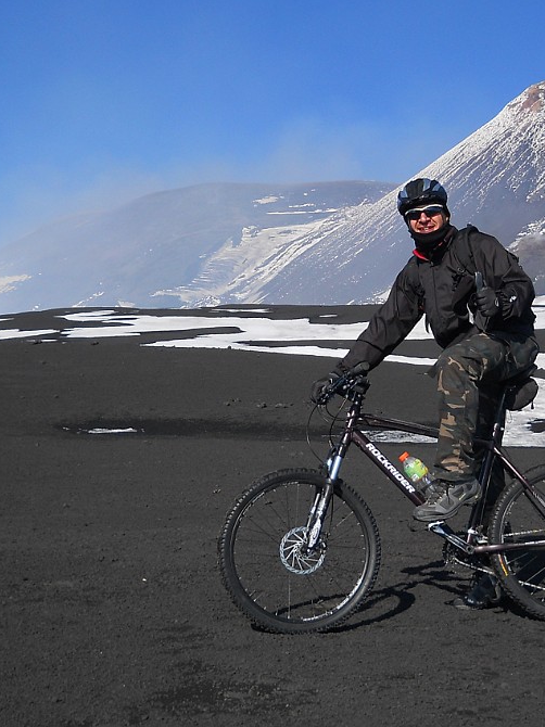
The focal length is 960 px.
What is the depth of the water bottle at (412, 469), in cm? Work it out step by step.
Endpoints: (400, 455), (429, 486)
Actual span ≈ 22.9 cm
Apparent span = √((429 − 400)² + (486 − 455)²) = 42 px
Depth = focal length × actual span ÷ apparent span = 960 × 22.9 ÷ 42 = 523.4 cm
